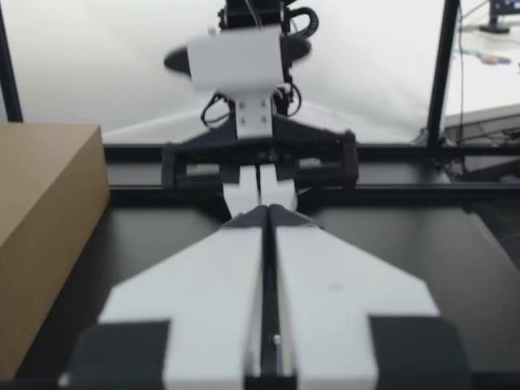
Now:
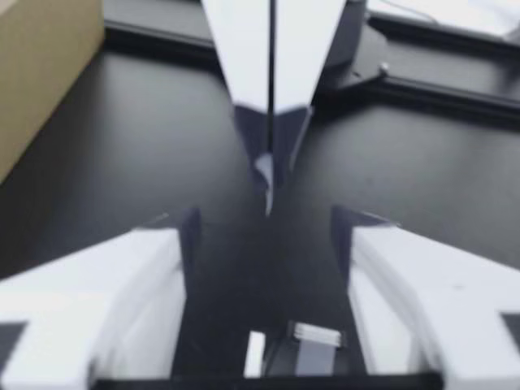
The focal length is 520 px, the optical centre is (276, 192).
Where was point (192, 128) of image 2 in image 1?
[185, 246]
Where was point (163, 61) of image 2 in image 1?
[156, 205]
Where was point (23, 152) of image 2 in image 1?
[64, 283]
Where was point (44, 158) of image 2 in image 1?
[79, 284]
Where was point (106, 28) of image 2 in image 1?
[111, 191]
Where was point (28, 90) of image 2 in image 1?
[65, 236]
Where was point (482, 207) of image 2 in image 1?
[409, 261]
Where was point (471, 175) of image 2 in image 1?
[399, 241]
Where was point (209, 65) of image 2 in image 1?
[191, 202]
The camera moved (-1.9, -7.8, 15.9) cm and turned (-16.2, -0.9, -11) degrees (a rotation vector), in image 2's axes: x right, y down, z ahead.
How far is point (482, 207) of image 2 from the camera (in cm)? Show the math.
Match in image 1: (409, 261)
Lens distortion: small
With the camera's turn undone = (409, 261) rotated by (16.2, 0.9, 11) degrees = (416, 139)
Shift in y = 139 - 207 = -68 px
Pixels from centre = 139 - 192 = -53 px
Depth = (focal length · move down - pixels from centre · move ahead) / shift = (520 · (-7.8) - (-53) · 15.9) / (-68) = (-4056 - (-842.7)) / (-68) = -3213.3 / (-68) = 47.3 cm
